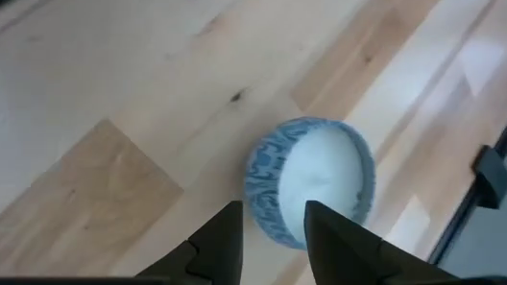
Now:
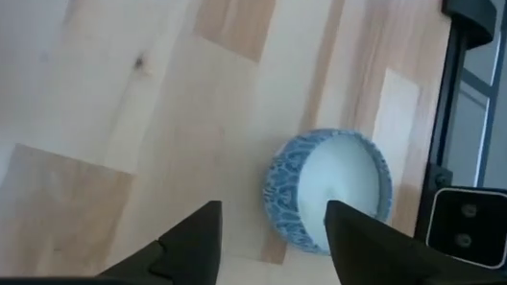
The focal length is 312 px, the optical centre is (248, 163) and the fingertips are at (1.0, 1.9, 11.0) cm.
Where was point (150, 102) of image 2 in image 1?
[229, 134]
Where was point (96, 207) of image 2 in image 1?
[139, 204]
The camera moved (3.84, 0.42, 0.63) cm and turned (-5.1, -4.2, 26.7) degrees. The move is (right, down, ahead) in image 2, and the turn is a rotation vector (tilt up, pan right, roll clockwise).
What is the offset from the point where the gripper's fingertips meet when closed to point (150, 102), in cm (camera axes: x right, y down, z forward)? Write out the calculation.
Same point in image 1: (229, 134)
Lens distortion: small
With the camera's turn undone = (229, 134) rotated by (5.1, 4.2, -26.7) degrees = (234, 113)
Parallax in x = 234 - 150 = 84 px
Pixels from centre = 234 - 248 = -14 px
Depth = (focal length * move right - pixels from centre * move ahead) / parallax = (312 * 3.84 - (-14) * 0.63) / 84 = (1198.08 - (-8.82)) / 84 = 1206.9 / 84 = 14.4 cm
Right of the camera = (x - centre x) * depth / focal length = (150 - 248) * 14.4 / 312 = -4.5 cm
Down from the camera = (y - centre y) * depth / focal length = (102 - 163) * 14.4 / 312 = -2.8 cm
Offset = (right, down, depth) - fingertips = (-4.5, -2.8, 14.4) - (1.0, 1.9, 11.0) = (-5.5, -4.7, 3.4) cm
Is that point where the fingertips would close? no
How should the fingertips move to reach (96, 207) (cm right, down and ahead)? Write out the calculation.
Same point in image 1: (139, 204)
Lens distortion: small
With the camera's turn undone = (139, 204) rotated by (5.1, 4.2, -26.7) degrees = (187, 214)
Parallax in x = 187 - 96 = 91 px
Pixels from centre = 187 - 248 = -61 px
Depth = (focal length * move right - pixels from centre * move ahead) / parallax = (312 * 3.84 - (-61) * 0.63) / 91 = (1198.08 - (-38.43)) / 91 = 1236.51 / 91 = 13.6 cm
Right of the camera = (x - centre x) * depth / focal length = (96 - 248) * 13.6 / 312 = -6.6 cm
Down from the camera = (y - centre y) * depth / focal length = (207 - 163) * 13.6 / 312 = 1.9 cm
Offset = (right, down, depth) - fingertips = (-6.6, 1.9, 13.6) - (1.0, 1.9, 11.0) = (-7.6, 0.0, 2.6) cm
Is that point where the fingertips would close? no
